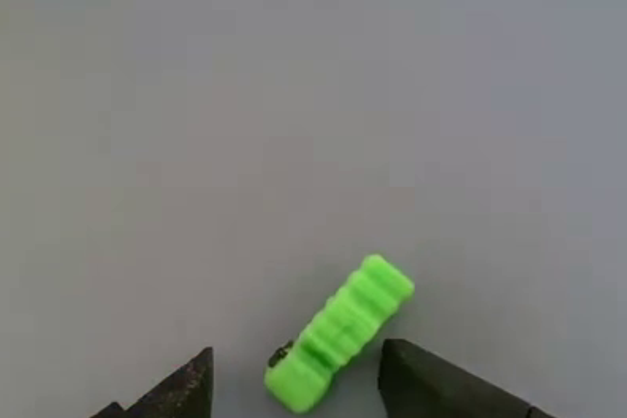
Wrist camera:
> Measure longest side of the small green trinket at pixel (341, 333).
I'd say 0.035 meters.
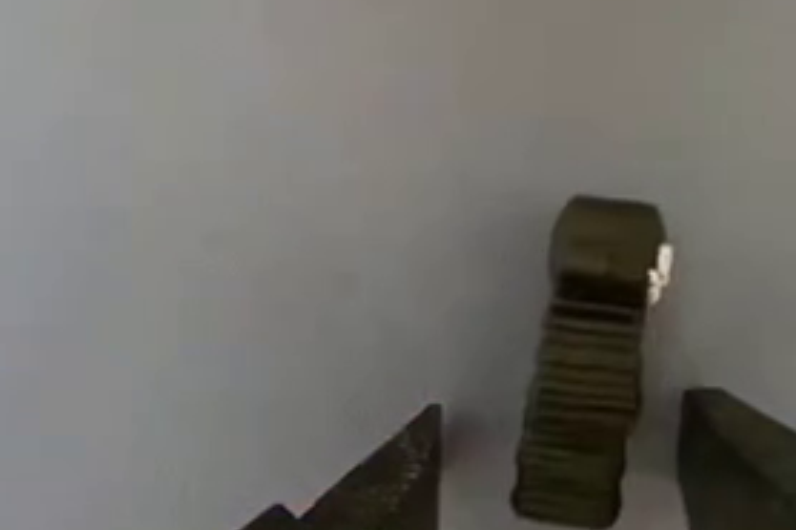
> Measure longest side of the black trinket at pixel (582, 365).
I'd say 0.035 meters.
